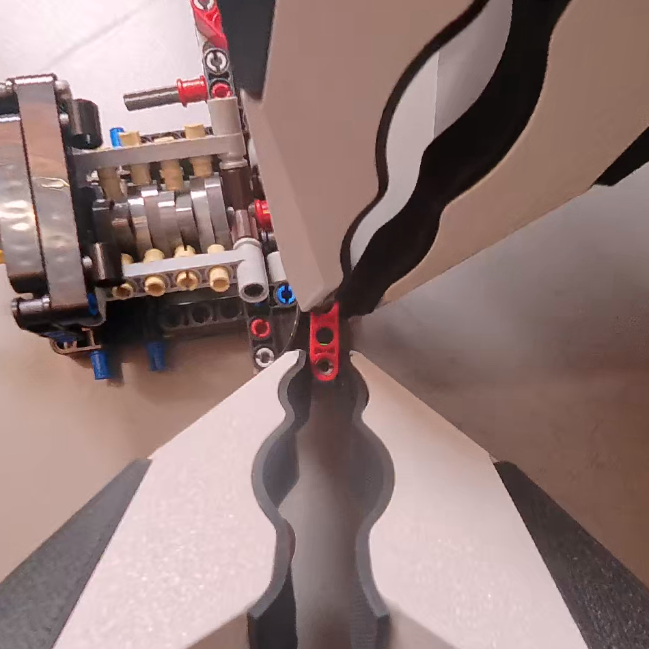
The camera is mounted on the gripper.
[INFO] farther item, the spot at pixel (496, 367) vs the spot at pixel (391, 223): The spot at pixel (496, 367).
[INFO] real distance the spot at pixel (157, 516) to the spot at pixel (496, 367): 5 inches.
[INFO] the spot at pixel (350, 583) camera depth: 6 inches.
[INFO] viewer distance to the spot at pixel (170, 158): 6 inches.
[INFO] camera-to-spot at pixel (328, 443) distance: 7 inches.
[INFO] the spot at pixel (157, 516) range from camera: 3 inches.
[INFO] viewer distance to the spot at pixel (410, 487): 3 inches.
